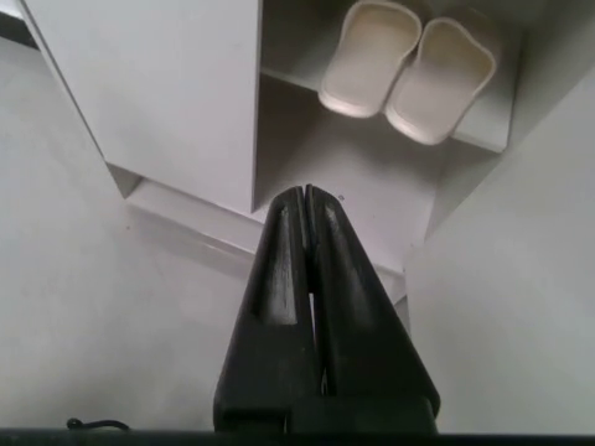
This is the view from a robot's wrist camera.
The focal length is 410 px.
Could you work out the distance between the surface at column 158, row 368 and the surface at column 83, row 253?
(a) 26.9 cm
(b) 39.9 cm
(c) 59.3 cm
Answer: (a)
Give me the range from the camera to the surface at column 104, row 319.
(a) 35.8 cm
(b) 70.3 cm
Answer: (b)
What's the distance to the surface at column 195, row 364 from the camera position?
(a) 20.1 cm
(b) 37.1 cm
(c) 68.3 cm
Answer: (c)
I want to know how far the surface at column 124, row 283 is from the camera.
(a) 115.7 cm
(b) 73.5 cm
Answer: (b)
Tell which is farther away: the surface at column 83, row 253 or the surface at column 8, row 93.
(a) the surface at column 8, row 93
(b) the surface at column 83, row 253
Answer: (a)
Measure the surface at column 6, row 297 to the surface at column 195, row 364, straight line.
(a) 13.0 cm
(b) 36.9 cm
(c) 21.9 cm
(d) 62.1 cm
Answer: (b)
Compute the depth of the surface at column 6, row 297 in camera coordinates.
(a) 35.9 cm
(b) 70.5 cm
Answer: (b)
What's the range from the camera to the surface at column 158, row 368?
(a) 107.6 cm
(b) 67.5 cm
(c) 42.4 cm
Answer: (b)
